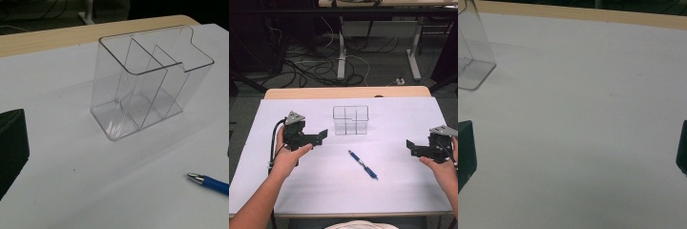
I need the actual distance from the spot at pixel x=603, y=89 to the spot at pixel x=666, y=73, not the on-screen one. Answer: 3.3 inches
Please compute the straight-line distance between the spot at pixel x=473, y=14 and the spot at pixel x=686, y=58. Answer: 10.5 inches
Distance from the spot at pixel x=636, y=130 to the spot at pixel x=551, y=109? Answer: 3.6 inches
Which of these two is further from the camera: the spot at pixel x=666, y=73, the spot at pixel x=473, y=14? Answer: The spot at pixel x=666, y=73
